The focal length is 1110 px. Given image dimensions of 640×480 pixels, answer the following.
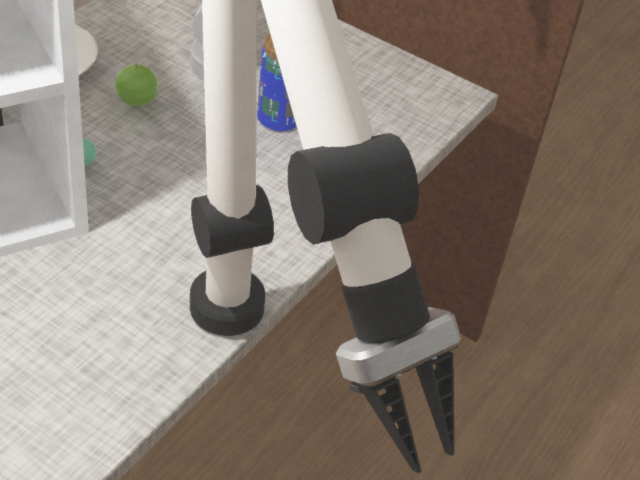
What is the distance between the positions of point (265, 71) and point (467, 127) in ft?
1.126

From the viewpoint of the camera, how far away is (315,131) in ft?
2.755

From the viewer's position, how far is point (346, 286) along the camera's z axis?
2.790 feet

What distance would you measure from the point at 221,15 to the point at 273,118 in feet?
1.753

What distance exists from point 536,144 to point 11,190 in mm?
1056

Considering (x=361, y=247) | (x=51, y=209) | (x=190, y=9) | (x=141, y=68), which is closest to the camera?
(x=361, y=247)

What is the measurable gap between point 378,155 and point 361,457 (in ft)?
5.098

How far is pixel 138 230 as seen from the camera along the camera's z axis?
148.6cm

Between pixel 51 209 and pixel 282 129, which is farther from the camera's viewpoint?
pixel 282 129

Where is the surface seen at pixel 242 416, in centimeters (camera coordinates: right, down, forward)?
(-16.3, 37.2, 233.1)

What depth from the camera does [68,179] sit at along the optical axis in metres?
1.411

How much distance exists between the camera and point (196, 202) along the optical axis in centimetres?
127.2

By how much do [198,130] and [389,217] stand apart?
862mm

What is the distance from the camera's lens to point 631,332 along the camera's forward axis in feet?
8.574

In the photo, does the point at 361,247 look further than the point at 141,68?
No

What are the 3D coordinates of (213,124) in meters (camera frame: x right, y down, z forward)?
(-0.115, -0.124, 1.191)

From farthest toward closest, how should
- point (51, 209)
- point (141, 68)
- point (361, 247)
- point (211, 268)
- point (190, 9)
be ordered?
point (190, 9)
point (141, 68)
point (51, 209)
point (211, 268)
point (361, 247)

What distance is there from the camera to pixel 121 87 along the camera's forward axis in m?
1.636

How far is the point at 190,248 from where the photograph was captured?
147.2 cm

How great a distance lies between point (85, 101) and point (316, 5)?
86.9cm

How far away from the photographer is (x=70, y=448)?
4.045 feet

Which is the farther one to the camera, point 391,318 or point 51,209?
point 51,209

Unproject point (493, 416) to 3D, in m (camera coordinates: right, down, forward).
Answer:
(0.376, 0.383, 2.397)
